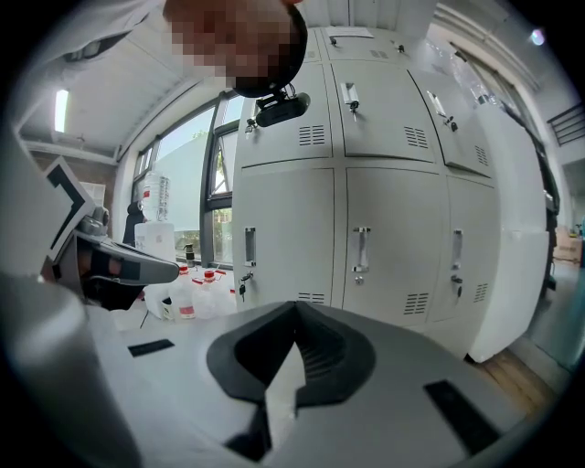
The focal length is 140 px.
Point [197, 232] further away than the lockers at pixel [366, 229]? (Y/N)
Y
quick q: point [344, 178] under 60 cm from the cam? (Y/N)
Y
At what distance from the camera does point [415, 172] appear? Report lengths in cm.
approximately 26.4 cm
For point [204, 144] and point [244, 118], whose distance to the camera is larger?
point [204, 144]
How far does point [172, 199] lie from the point of view of this shot? Report lengths in cm.
approximately 148.7 cm
How far would I have to move to get from the lockers at pixel [366, 229] to point [244, 118] in a straight line? Report lengths in cm.
approximately 50.8 cm
Depth of point [270, 269] from the viewer? Report lengths in cm.
approximately 35.6 cm
Now find how far point [344, 178] is from point [197, 232]. Report lengths in cm.
approximately 163.1 cm
